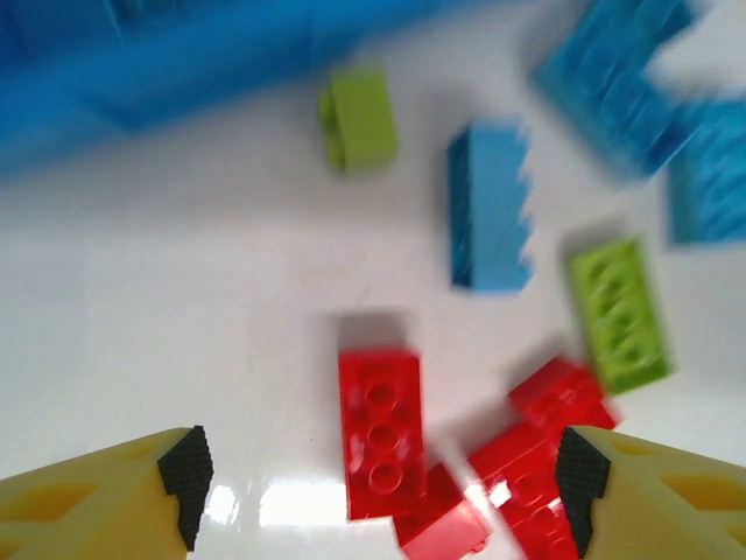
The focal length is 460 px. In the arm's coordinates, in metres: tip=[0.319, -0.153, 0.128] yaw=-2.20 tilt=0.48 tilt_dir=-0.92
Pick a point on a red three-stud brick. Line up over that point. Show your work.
Red three-stud brick: at (379, 431)
Spot straight below the gripper: (349, 373)
Error right in the picture ≈ 0.011 m
Error up in the picture ≈ -0.024 m
Picture right, in the arm's axes = (cos(yaw), sin(yaw)) = (cos(-2.20), sin(-2.20)) = (-0.589, -0.808)
Picture up, in the arm's axes = (-sin(yaw), cos(yaw)) = (0.808, -0.589)
Move = error right × picture right + error up × picture up = 0.011 × (-0.589, -0.808) + (-0.024) × (0.808, -0.589) = (-0.026, 0.005) m
New position = tip + move = (0.319, -0.153) + (-0.026, 0.005) = (0.293, -0.148) m
Length of the move = √((-0.026)² + 0.005²) = 0.026 m
Lined up before moving (within 0.02 m)? 0.026 ≥ 0.02, so no
